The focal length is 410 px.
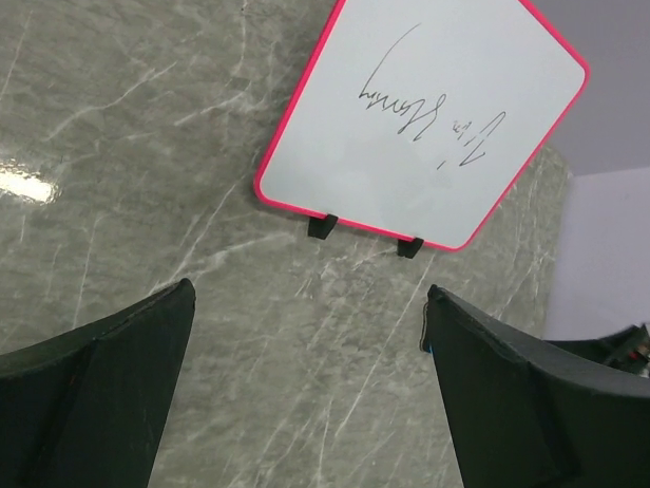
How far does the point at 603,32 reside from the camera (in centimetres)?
56.6

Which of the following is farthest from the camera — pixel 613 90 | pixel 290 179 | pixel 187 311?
pixel 613 90

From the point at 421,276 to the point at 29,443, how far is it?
0.559m

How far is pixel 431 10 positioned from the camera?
1.176ft

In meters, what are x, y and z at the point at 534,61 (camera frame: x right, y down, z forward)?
(0.227, -0.197, 0.444)

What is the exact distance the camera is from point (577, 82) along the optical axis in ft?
1.610

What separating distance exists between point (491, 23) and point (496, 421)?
40.8 cm

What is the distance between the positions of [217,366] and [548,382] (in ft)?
1.226

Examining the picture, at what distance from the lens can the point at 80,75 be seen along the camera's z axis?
0.331 metres

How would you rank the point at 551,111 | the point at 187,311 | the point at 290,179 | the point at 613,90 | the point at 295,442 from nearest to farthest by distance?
1. the point at 187,311
2. the point at 290,179
3. the point at 295,442
4. the point at 551,111
5. the point at 613,90

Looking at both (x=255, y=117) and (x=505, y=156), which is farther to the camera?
(x=505, y=156)

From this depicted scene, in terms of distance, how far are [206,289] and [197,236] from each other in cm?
5.2

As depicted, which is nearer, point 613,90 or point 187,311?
point 187,311

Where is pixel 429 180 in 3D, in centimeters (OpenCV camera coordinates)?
(12.3, -7.5, 48.5)

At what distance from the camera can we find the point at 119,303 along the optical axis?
350mm

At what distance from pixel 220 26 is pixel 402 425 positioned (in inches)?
21.13

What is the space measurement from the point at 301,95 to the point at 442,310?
0.278 meters

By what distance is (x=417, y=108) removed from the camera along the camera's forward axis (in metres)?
0.417

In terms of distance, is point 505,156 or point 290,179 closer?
point 290,179

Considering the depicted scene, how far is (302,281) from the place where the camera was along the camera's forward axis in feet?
1.530

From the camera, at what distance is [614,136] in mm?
775

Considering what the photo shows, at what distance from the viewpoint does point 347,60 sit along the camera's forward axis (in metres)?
0.356

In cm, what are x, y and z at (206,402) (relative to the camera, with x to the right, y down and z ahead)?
(-11.5, 15.4, 39.7)
